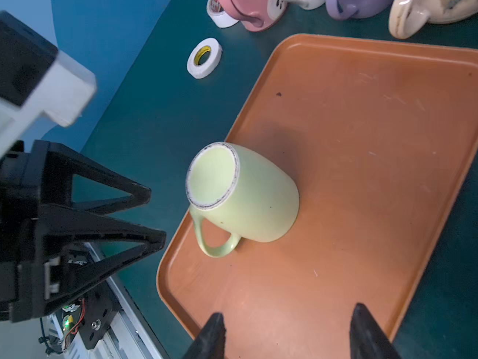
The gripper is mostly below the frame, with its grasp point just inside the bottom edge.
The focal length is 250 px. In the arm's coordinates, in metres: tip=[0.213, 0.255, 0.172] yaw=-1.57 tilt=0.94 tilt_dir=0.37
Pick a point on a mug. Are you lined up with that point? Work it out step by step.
Mug: pixel (242, 193)
Where the gripper would land, going straight down: (350, 309)
Offset right in the image ~ -0.070 m
Offset up in the image ~ 0.088 m
Image right, in the arm's axes = (cos(yaw), sin(yaw)) = (cos(-1.57), sin(-1.57)) = (0.001, -1.000)
Image up, in the arm's axes = (-sin(yaw), cos(yaw)) = (1.000, 0.001)
Move = offset right * image right + offset up * image up = -0.070 * (0.001, -1.000) + 0.088 * (1.000, 0.001) = (0.088, 0.070) m
Goal = tip + move = (0.213, 0.255) + (0.088, 0.070) = (0.301, 0.325) m
Length of the move = sqrt(0.088**2 + 0.070**2) = 0.112 m
Lined up (within 0.02 m)? 0.112 >= 0.02, so no
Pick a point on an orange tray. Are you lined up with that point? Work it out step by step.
Orange tray: pixel (366, 115)
Where the gripper would land, going straight down: (350, 309)
Offset right in the image ~ 0.038 m
Offset up in the image ~ 0.186 m
Image right, in the arm's axes = (cos(yaw), sin(yaw)) = (cos(-1.57), sin(-1.57)) = (0.001, -1.000)
Image up, in the arm's axes = (-sin(yaw), cos(yaw)) = (1.000, 0.001)
Move = offset right * image right + offset up * image up = 0.038 * (0.001, -1.000) + 0.186 * (1.000, 0.001) = (0.186, -0.038) m
Goal = tip + move = (0.213, 0.255) + (0.186, -0.038) = (0.399, 0.217) m
Length of the move = sqrt(0.186**2 + (-0.038)**2) = 0.190 m
Lined up (within 0.02 m)? 0.190 >= 0.02, so no
